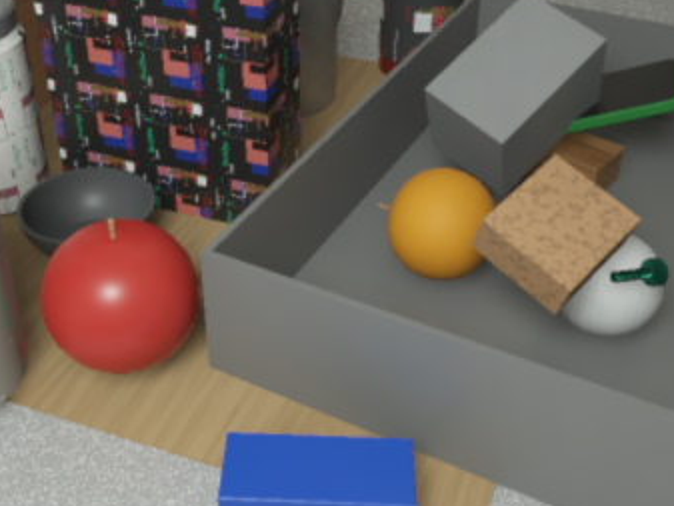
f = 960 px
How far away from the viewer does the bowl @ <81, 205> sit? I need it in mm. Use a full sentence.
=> The bowl @ <81, 205> is at a depth of 605 mm.
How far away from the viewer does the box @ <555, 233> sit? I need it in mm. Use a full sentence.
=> The box @ <555, 233> is at a depth of 468 mm.
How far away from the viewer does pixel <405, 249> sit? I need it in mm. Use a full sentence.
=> Pixel <405, 249> is at a depth of 535 mm.
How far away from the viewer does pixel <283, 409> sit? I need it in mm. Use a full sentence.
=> Pixel <283, 409> is at a depth of 484 mm.
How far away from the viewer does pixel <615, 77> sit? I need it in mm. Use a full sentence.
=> Pixel <615, 77> is at a depth of 648 mm.
